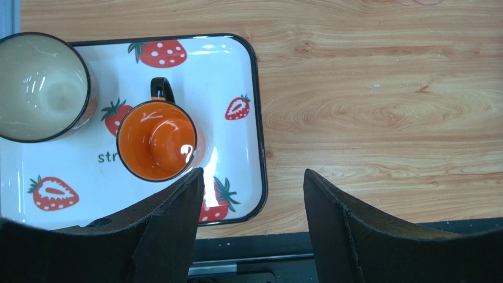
<question>Which direction of camera yaw, left or right, would bring the orange mug closer to the middle of the image?</question>
<answer>left</answer>
<question>Would moving the gripper right in the camera's view bring it closer to the orange mug?</question>
<answer>no</answer>
